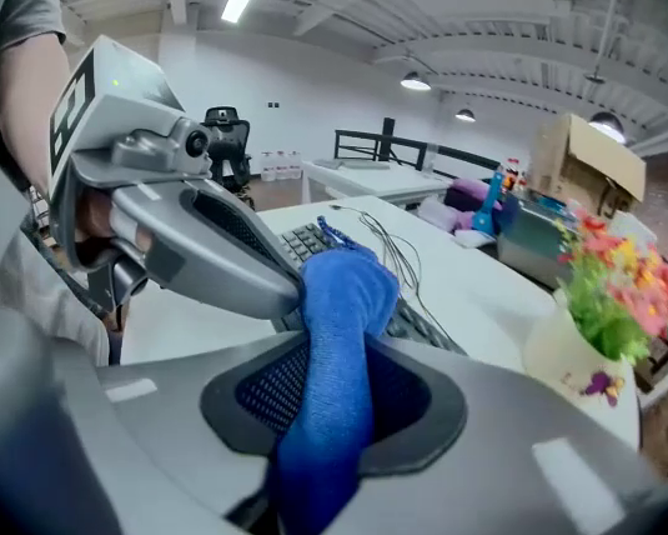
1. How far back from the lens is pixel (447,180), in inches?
around 42.4 inches
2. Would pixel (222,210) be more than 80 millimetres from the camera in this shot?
yes
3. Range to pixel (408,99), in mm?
around 3365 millimetres
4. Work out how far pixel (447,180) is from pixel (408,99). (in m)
around 4.330 metres
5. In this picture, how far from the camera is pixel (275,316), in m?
around 0.095 metres
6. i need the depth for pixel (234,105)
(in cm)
around 219.5 centimetres
